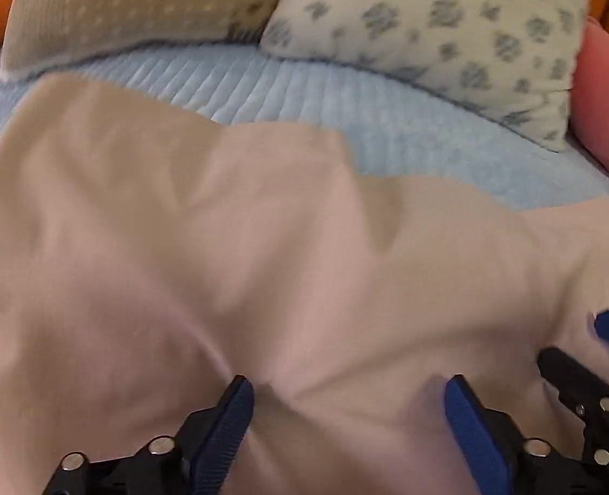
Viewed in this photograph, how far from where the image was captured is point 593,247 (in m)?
0.146

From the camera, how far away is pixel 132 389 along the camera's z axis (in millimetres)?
102

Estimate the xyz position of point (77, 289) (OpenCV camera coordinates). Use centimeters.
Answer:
(-9.9, 1.3, 11.8)

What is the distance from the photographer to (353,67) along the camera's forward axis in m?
0.275

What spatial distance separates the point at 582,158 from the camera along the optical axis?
0.947ft

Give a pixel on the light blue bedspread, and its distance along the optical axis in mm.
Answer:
(396, 108), 230 mm

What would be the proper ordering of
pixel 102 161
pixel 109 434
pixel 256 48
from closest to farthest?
pixel 109 434 → pixel 102 161 → pixel 256 48

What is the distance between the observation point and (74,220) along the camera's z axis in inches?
5.29

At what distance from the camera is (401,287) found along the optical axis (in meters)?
0.122

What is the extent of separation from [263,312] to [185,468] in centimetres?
6.8

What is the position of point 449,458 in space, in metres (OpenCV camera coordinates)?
(0.051, 0.075, 0.093)

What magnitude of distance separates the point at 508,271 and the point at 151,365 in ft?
0.505

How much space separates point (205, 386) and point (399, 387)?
70 millimetres

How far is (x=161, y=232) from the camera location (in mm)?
135

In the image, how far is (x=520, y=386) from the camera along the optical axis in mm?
108

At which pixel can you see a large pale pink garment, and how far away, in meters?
[212,260], 0.131 meters

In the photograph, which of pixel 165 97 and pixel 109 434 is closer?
pixel 109 434

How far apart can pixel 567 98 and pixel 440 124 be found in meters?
0.268

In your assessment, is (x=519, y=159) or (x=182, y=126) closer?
(x=182, y=126)
